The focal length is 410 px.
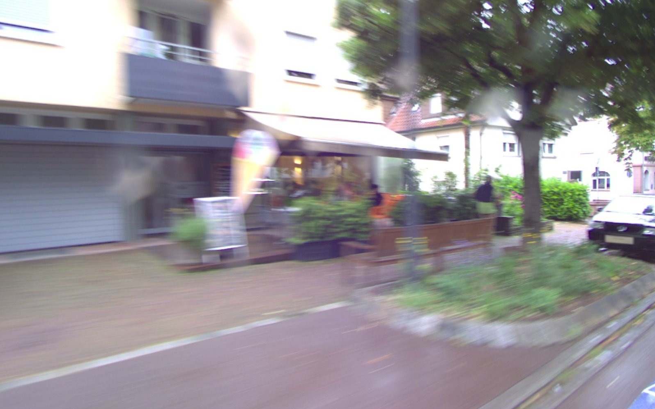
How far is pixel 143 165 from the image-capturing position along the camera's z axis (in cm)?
1030

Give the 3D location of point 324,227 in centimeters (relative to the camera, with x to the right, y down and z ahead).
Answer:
(-6, 42, 790)

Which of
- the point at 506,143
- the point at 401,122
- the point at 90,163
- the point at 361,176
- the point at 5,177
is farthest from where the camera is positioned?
the point at 401,122

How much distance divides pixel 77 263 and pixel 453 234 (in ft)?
21.3

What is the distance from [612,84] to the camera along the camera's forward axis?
343 inches

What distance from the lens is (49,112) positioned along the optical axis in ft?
29.9

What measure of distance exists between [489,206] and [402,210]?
2358 mm

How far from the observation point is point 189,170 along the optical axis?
1122 cm

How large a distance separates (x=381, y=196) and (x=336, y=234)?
5147 mm

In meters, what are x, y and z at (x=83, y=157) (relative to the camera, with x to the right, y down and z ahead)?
(-5.40, -1.01, 9.03)

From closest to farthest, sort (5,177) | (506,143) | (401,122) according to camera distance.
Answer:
(5,177)
(506,143)
(401,122)

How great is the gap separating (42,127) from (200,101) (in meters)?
3.19

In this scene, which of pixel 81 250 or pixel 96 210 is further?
pixel 96 210

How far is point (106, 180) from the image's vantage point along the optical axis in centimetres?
931

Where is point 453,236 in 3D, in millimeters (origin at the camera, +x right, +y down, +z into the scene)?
(2102, 516, 6797)

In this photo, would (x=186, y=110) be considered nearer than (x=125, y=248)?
No

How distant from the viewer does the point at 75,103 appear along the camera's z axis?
870 cm

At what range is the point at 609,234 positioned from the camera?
8.67m

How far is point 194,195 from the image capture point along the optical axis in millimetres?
11194

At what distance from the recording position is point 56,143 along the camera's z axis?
8.60 meters

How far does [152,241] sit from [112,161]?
204 centimetres

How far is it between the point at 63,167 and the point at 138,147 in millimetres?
1551

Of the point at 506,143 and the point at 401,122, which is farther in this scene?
the point at 401,122
